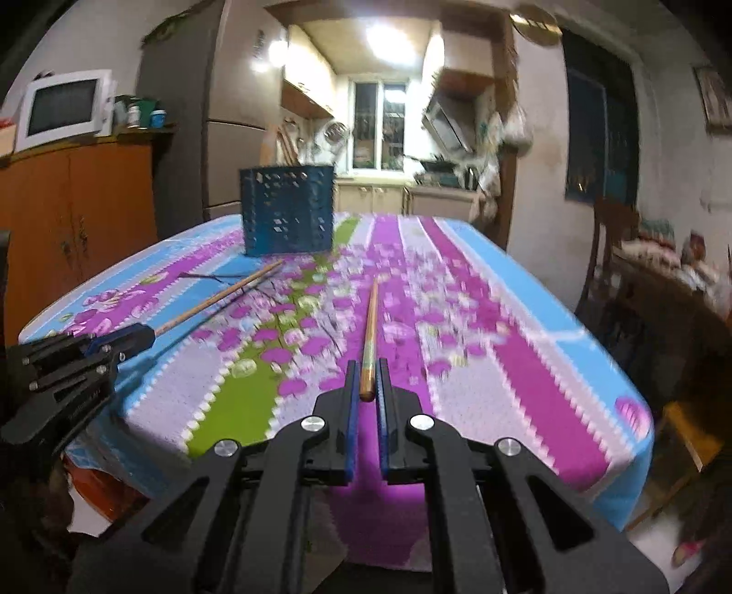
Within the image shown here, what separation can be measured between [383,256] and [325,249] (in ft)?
0.30

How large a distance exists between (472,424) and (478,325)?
125 mm

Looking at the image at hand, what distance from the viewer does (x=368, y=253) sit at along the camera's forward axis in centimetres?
44.2

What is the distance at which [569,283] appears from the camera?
5.080 feet

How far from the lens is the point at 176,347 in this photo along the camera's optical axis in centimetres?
19.9

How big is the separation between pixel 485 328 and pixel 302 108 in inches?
129.70

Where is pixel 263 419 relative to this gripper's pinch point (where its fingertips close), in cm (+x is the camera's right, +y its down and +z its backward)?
(-6.2, 3.2, -1.7)

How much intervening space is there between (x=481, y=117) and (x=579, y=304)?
1.63 meters

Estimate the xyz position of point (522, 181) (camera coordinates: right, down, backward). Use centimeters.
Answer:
(87.7, -68.5, -131.8)

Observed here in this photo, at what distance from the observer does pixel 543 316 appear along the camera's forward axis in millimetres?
271

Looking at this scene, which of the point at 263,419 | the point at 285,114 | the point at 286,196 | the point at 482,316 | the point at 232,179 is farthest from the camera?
the point at 285,114

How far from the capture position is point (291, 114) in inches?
103.21

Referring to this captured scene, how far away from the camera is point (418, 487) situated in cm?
11.2

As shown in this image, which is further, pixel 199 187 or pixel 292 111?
pixel 292 111

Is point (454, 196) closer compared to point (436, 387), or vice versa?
point (436, 387)

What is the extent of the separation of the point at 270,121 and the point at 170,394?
4.805 ft

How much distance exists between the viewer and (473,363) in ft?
0.66

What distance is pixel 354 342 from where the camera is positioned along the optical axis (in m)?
0.22

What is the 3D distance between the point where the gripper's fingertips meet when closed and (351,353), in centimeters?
8.2

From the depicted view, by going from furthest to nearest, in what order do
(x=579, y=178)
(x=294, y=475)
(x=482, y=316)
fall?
(x=579, y=178) → (x=482, y=316) → (x=294, y=475)

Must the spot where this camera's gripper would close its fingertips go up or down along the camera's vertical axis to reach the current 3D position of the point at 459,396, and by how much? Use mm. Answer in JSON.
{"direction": "down", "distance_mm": 25}

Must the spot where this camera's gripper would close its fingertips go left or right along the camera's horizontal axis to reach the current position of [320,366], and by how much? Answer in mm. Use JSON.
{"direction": "left", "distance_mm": 35}

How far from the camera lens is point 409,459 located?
0.208 ft

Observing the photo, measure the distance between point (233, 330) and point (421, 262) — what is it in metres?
0.28

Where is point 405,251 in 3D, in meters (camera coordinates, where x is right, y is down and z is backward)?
(0.062, -0.083, -0.461)

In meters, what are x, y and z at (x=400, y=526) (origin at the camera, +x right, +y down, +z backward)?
(0.015, 0.104, -0.098)

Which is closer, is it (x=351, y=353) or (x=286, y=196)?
(x=351, y=353)
